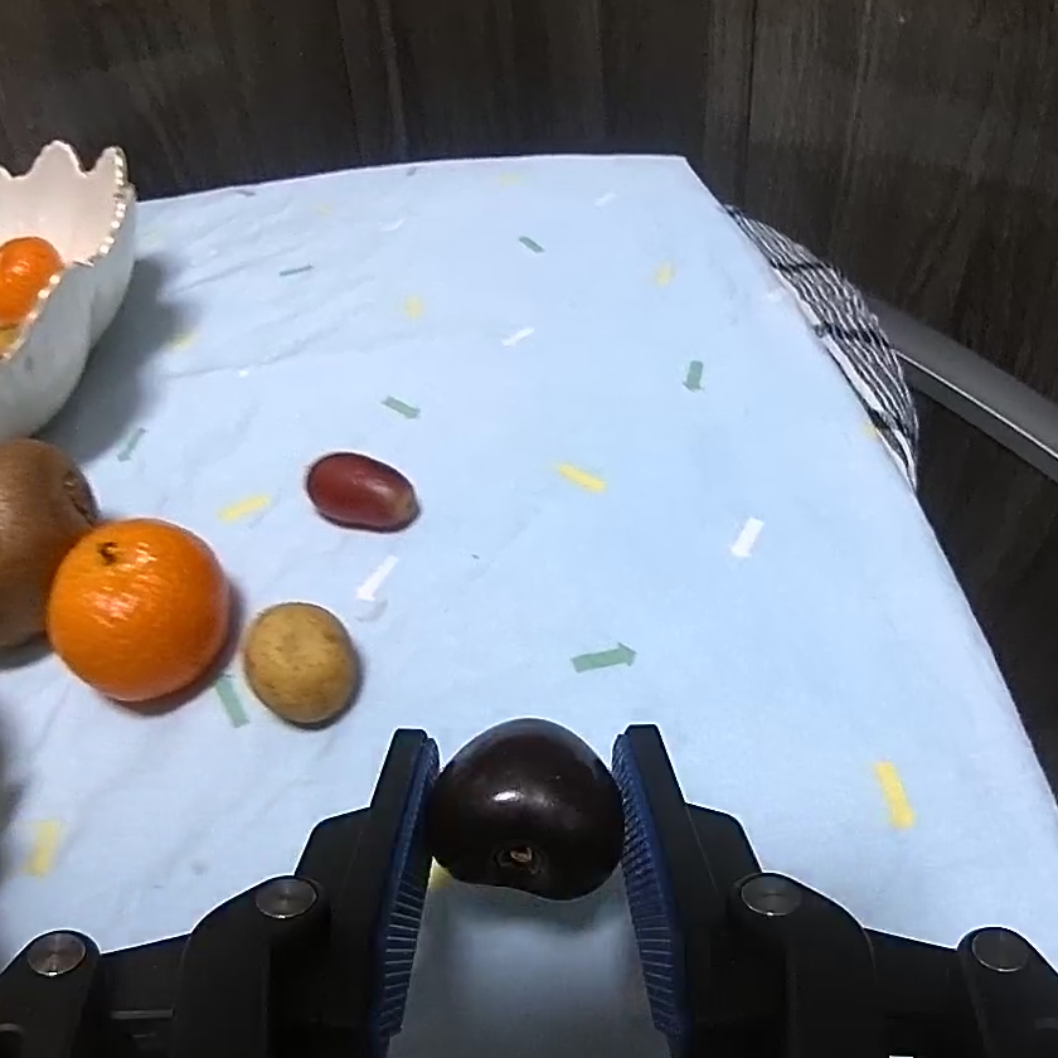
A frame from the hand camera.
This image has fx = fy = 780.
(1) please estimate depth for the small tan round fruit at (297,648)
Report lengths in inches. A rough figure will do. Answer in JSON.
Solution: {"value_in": 6}
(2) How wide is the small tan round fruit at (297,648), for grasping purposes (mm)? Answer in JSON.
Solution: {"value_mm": 26}
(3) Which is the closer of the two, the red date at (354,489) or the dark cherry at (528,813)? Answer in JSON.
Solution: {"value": "dark cherry"}
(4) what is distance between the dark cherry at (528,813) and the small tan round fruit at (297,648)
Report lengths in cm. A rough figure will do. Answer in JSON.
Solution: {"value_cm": 8}
